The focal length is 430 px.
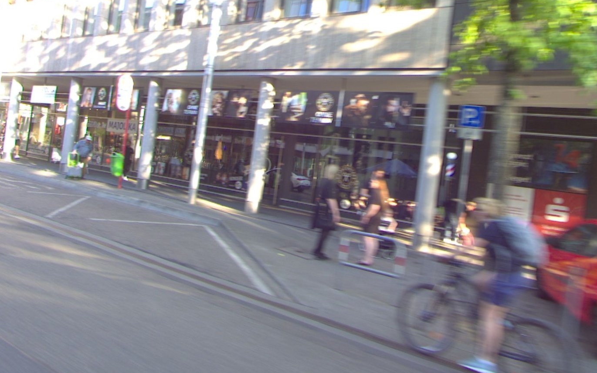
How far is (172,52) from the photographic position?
568 inches

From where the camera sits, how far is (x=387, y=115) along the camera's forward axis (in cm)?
1031

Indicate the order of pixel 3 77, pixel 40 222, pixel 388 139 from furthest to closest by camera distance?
pixel 3 77
pixel 388 139
pixel 40 222

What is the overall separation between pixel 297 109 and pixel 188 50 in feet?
15.3

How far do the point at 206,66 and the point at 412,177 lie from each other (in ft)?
29.0

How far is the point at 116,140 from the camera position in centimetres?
2566

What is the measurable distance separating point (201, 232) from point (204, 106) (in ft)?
16.0

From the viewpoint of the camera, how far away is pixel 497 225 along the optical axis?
12.4ft

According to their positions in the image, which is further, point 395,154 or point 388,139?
point 395,154

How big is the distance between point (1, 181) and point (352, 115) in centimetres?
1099

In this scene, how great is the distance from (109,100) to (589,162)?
52.9 ft

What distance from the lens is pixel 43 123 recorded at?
27.3 meters

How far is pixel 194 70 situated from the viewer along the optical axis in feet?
45.2

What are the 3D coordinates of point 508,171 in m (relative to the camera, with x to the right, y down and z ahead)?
(2.58, -0.17, 5.12)

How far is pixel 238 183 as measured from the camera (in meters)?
17.2

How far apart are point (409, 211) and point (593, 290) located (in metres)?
8.34

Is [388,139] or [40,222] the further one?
[388,139]

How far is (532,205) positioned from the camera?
36.0 ft

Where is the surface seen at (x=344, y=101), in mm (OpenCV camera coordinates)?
(1194, -2123, 10975)

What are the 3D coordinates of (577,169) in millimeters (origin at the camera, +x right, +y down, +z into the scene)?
(7087, -405, 10434)

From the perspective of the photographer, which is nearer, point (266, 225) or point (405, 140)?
point (266, 225)

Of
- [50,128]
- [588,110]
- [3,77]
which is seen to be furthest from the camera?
[50,128]

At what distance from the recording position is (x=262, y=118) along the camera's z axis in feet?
40.7
